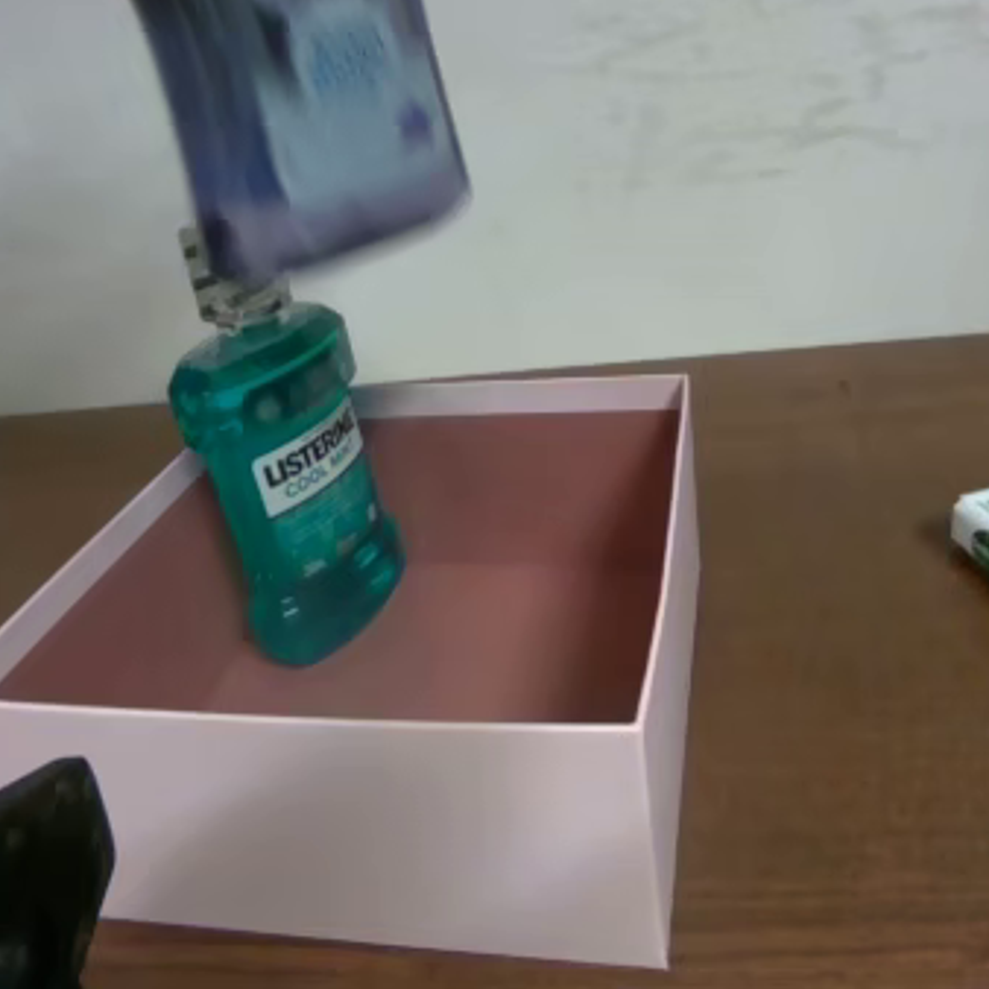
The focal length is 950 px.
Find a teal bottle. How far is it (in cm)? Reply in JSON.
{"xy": [261, 381], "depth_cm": 33.5}
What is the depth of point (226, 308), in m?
0.339
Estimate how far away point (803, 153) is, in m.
0.564
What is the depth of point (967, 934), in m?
0.258
